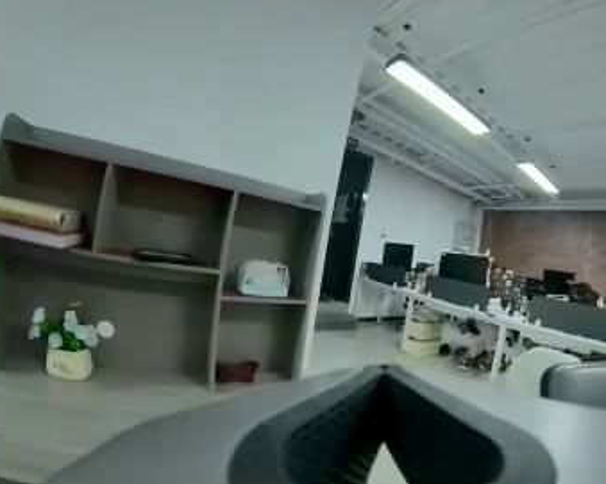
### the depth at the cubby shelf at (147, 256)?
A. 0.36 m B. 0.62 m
B

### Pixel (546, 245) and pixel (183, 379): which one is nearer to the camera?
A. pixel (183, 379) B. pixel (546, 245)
A

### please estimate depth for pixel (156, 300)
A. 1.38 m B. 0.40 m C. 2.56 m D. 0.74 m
D

